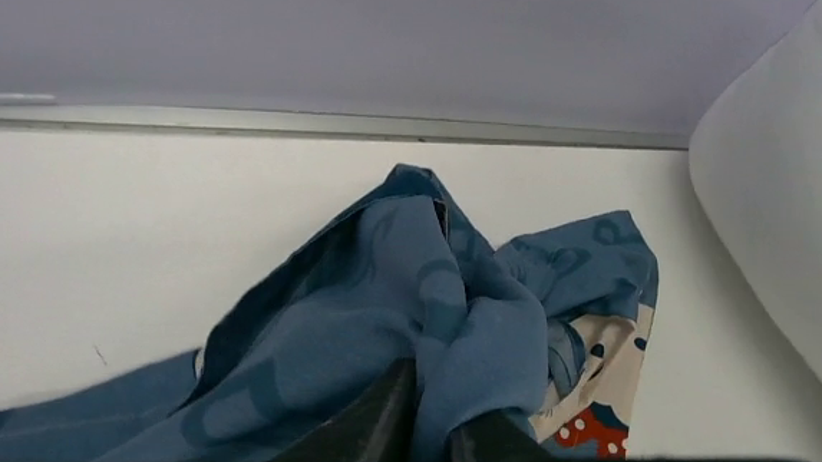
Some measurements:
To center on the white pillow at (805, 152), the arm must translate right.
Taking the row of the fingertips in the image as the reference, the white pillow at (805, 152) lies above it.
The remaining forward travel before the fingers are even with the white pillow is 30 centimetres.
